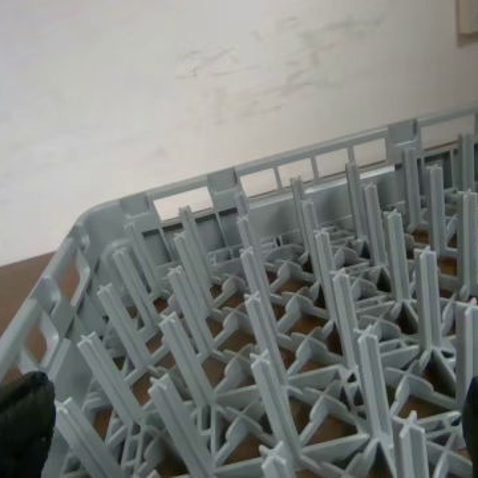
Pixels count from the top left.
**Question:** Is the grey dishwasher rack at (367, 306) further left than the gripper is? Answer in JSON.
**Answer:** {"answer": false}

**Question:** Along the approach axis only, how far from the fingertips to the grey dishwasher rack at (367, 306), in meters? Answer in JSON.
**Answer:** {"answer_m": 0.224}

